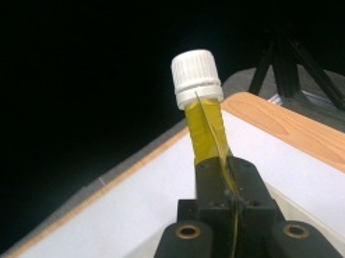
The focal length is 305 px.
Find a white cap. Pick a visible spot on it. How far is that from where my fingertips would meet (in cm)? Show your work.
Where the fingertips would meet: at (220, 183), depth ~ 11.2 cm
White cap: at (197, 77), depth ~ 11.0 cm
Forward = object depth - fingertip depth = 11.0 - 11.2 = -0.2 cm
Right of the fingertips ~ -0.8 cm
Down from the fingertips ~ -3.8 cm
Straight-line distance = sqrt(forward**2 + right**2 + down**2) = sqrt((-0.2)**2 + (-0.8)**2 + (-3.8)**2) = 3.9 cm
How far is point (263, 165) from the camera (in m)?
0.357
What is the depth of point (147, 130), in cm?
128.5
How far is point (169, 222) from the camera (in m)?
0.351
